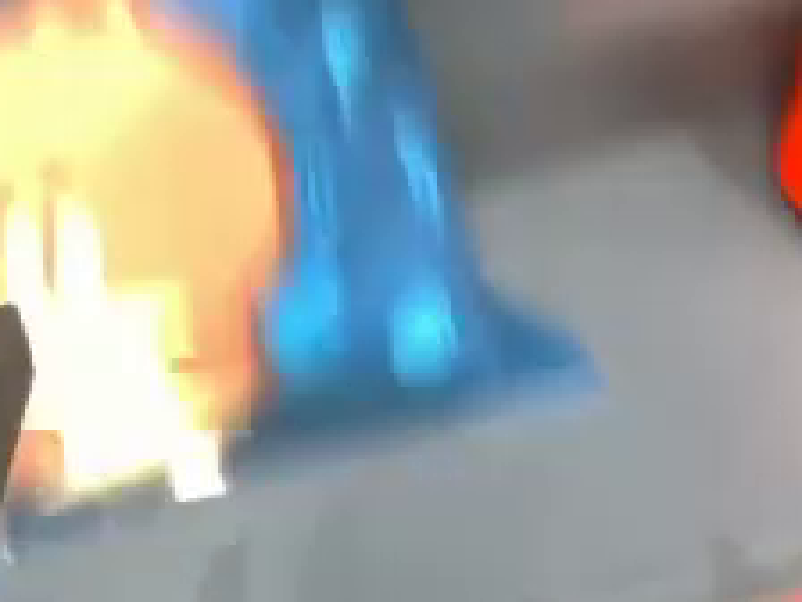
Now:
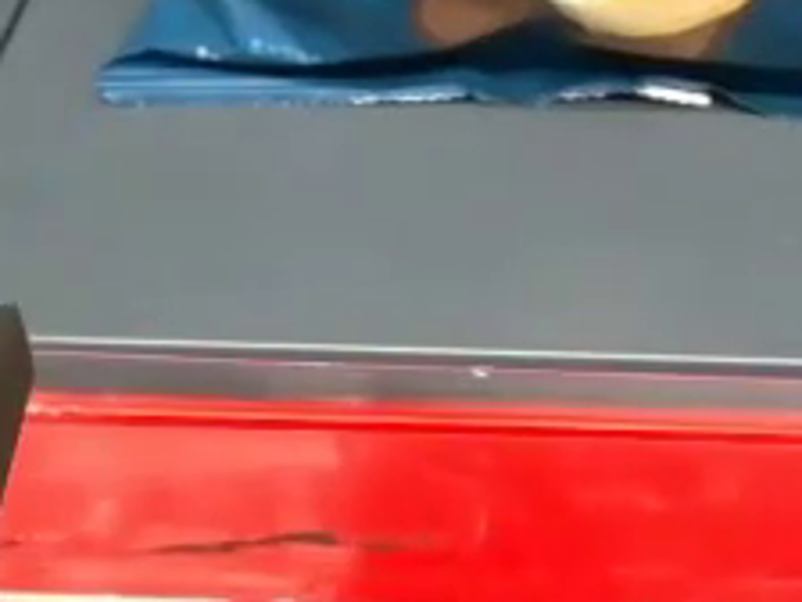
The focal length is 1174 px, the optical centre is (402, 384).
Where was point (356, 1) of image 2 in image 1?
out of view
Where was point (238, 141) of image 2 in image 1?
out of view
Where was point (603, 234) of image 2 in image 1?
out of view
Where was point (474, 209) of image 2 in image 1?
out of view
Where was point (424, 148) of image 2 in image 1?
out of view
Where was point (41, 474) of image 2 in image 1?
out of view
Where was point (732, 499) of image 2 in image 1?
out of view
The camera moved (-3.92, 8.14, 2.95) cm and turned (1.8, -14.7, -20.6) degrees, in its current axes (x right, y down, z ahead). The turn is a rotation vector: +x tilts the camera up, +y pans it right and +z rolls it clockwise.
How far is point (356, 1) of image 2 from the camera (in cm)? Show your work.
In image 1: out of view, so can't triangulate
Estimated depth ≈ 21.9 cm
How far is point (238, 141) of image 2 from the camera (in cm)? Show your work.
In image 1: out of view, so can't triangulate
Estimated depth ≈ 22.8 cm
